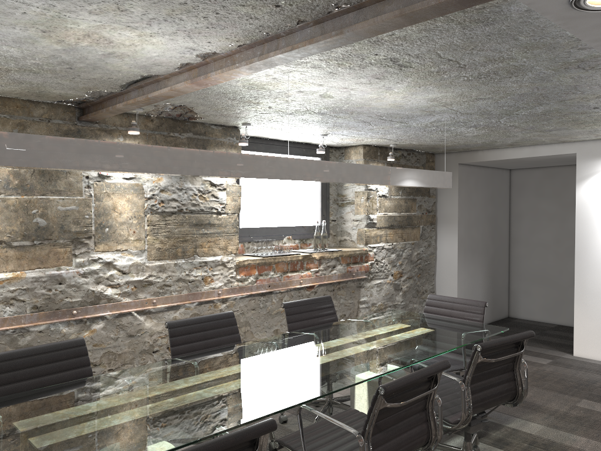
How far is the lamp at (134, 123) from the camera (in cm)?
345.4
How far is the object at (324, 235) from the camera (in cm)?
508.0
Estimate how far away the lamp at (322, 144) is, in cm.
468.1
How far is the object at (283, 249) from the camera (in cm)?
477.9
